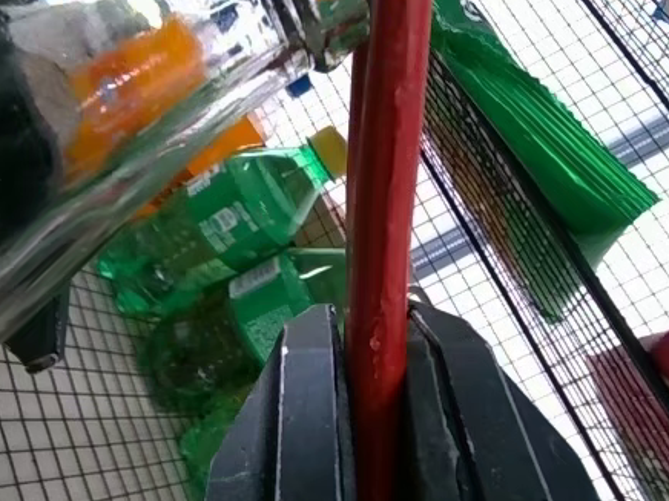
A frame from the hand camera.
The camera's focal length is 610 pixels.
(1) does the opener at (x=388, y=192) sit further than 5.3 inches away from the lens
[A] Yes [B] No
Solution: B
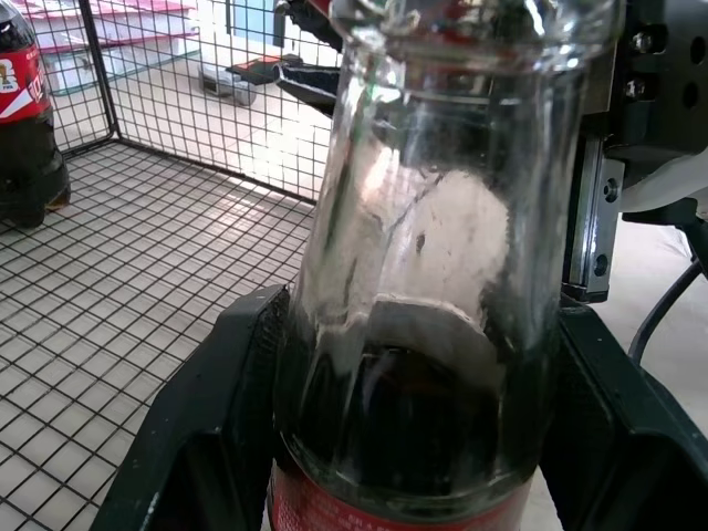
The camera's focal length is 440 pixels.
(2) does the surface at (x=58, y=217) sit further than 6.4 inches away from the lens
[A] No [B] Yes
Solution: B
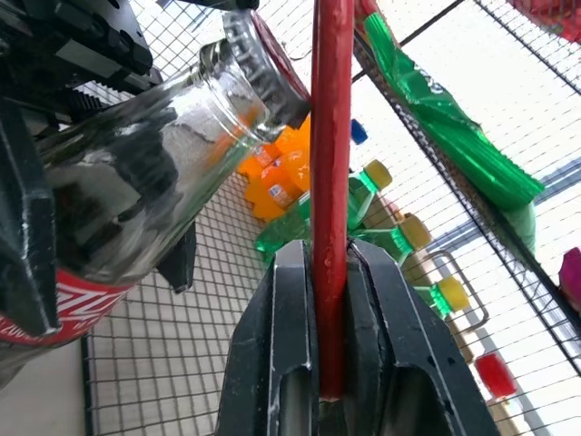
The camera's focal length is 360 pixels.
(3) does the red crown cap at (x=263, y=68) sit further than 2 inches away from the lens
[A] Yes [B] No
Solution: A
